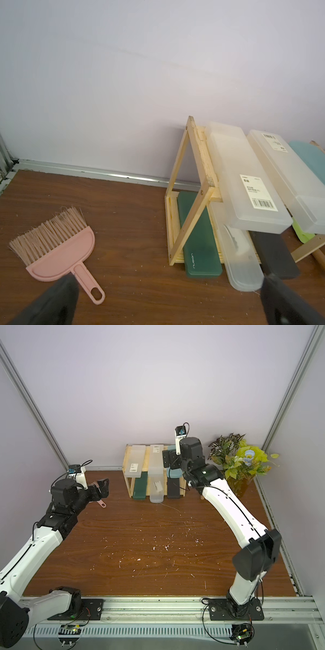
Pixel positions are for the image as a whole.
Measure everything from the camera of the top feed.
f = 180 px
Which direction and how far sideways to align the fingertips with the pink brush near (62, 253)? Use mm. Should be 208 millimeters to the left.
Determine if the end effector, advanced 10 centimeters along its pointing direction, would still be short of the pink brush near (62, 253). Yes.
